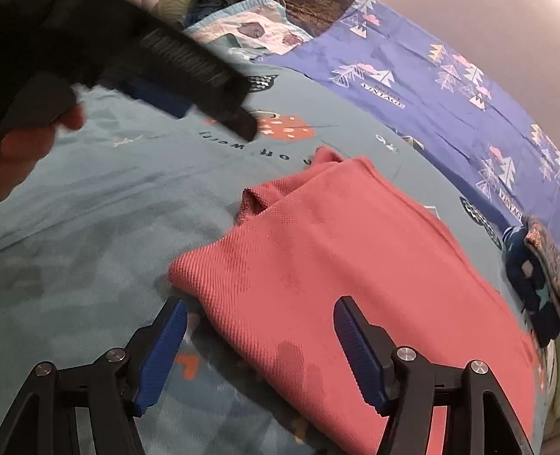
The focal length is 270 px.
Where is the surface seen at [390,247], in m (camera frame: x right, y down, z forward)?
(0.089, 0.016, 0.205)

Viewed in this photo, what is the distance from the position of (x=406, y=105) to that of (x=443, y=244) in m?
0.71

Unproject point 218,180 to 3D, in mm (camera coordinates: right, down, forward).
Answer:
(-46, -36, 199)

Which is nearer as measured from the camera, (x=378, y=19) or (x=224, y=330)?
(x=224, y=330)

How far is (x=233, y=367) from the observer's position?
10.9cm

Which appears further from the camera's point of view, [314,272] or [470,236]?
[470,236]

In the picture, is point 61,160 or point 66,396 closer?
point 66,396

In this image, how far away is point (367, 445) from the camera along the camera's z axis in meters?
0.09

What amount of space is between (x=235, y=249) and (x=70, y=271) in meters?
0.09

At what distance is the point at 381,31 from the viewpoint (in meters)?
0.91

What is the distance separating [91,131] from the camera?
0.945ft

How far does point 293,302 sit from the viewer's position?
0.13 metres

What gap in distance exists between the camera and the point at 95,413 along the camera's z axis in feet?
0.13

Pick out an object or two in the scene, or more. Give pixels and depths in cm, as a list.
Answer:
- pink knit garment (338, 256): 16.9 cm

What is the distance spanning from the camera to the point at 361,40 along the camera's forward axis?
0.92 meters

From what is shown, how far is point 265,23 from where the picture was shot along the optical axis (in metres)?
0.86

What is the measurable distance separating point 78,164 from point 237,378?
0.754 ft

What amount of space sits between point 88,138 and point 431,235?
1.368 feet
